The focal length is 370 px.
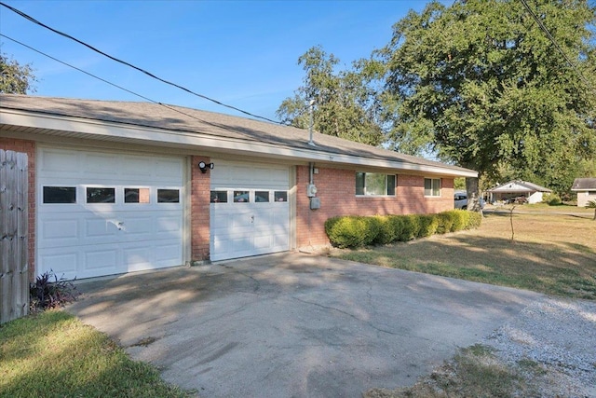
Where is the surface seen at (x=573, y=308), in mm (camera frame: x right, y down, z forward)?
(3878, 1549, 5266)

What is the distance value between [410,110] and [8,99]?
2221cm

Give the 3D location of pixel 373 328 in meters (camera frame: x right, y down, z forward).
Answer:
(0.89, 1.52, 4.39)

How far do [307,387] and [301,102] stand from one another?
109ft

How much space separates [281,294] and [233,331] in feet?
5.62

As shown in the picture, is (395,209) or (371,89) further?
(371,89)

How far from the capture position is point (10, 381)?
2.99 m

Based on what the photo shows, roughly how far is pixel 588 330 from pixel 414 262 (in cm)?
447

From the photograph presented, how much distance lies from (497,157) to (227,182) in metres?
20.7

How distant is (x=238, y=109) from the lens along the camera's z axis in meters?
13.4

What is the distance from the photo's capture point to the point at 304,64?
110 feet

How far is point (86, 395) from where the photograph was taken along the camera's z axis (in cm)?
280

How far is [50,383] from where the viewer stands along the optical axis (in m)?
2.97

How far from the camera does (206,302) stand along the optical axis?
5379mm

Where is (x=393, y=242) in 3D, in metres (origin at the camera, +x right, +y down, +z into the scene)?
(3.22, 1.48, 12.62)

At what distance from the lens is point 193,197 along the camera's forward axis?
26.3ft

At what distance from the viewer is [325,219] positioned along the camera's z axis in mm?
11258

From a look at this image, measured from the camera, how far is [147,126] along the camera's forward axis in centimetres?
651

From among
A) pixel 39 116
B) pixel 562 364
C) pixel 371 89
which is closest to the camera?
pixel 562 364

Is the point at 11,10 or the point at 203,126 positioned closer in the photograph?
the point at 11,10

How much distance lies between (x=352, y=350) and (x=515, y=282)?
463cm

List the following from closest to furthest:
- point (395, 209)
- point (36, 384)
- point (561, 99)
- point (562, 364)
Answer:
1. point (36, 384)
2. point (562, 364)
3. point (395, 209)
4. point (561, 99)

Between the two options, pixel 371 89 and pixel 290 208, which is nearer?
pixel 290 208
